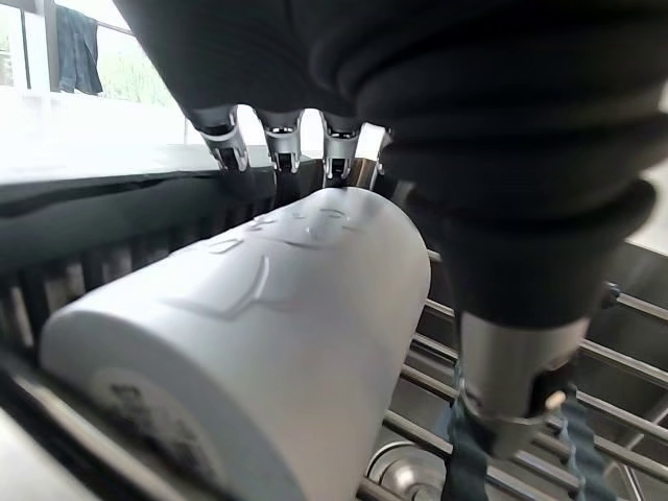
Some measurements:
Q1. the camera and the spot at pixel (102, 183) more than 5.2 inches apart? (Y/N)
A1. N

Q2. Estimate the camera's range to the spot at pixel (526, 80).
A2. 1.8 inches

Q3. Which is the more faraway one, the spot at pixel (47, 285) or the spot at pixel (157, 211)?
A3. the spot at pixel (157, 211)

Q4. From this vantage point, how far off is the spot at pixel (490, 416)?
A4. 3.1 inches

Q5. In this image, which is closer: the spot at pixel (476, 282) or the spot at pixel (354, 120)?
A5. the spot at pixel (476, 282)

Q6. I'm wondering how far the spot at pixel (47, 285) is from the spot at pixel (490, 416).
A6. 4.9 inches

